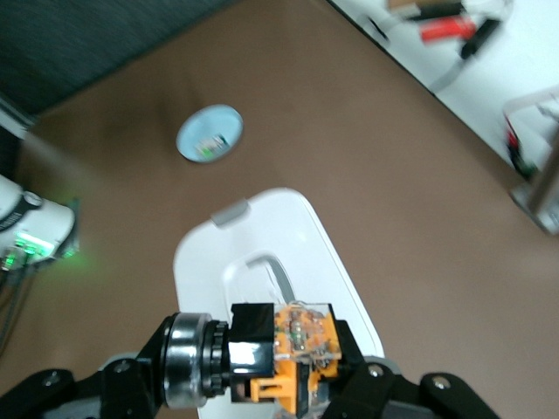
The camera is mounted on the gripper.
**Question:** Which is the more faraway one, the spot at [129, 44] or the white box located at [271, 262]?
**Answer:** The spot at [129, 44]

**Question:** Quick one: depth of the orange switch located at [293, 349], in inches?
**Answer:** Approx. 4.8 in

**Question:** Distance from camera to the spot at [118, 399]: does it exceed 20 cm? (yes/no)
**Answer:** No

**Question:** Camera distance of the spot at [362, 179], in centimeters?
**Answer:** Approx. 68.9 cm

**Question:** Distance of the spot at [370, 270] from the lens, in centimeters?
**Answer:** Approx. 58.6 cm

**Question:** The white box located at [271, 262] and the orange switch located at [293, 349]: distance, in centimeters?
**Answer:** Approx. 35.5 cm

